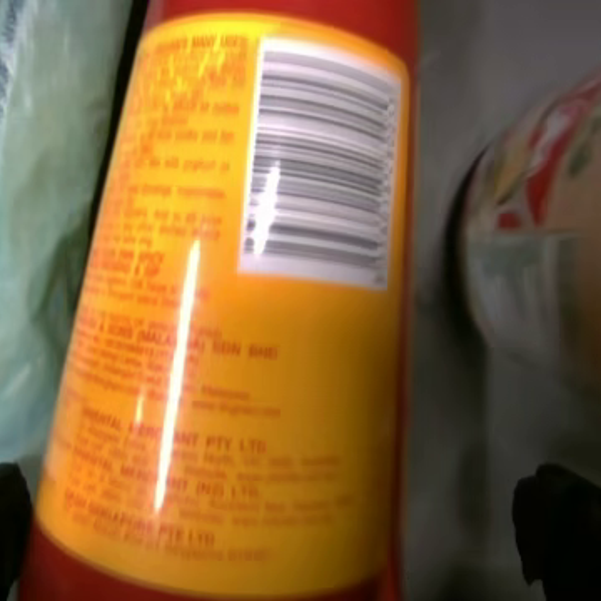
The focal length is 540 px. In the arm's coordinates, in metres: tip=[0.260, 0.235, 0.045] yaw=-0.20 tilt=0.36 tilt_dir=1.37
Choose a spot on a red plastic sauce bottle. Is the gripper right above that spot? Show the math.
Red plastic sauce bottle: at (219, 486)
Going straight down, the gripper lands at: (277, 493)
Offset right in the image ≈ -0.007 m
Offset up in the image ≈ 0.014 m
Image right, in the arm's axes = (cos(yaw), sin(yaw)) = (cos(-0.20), sin(-0.20)) = (0.980, -0.199)
Image up, in the arm's axes = (-sin(yaw), cos(yaw)) = (0.199, 0.980)
Move = offset right * image right + offset up * image up = -0.007 * (0.980, -0.199) + 0.014 * (0.199, 0.980) = (-0.004, 0.015) m
Goal = tip + move = (0.260, 0.235) + (-0.004, 0.015) = (0.256, 0.250) m
Length of the move = sqrt((-0.004)^2 + 0.015^2) = 0.016 m
Lined up (within 0.02 m)? 0.016 < 0.02, so yes
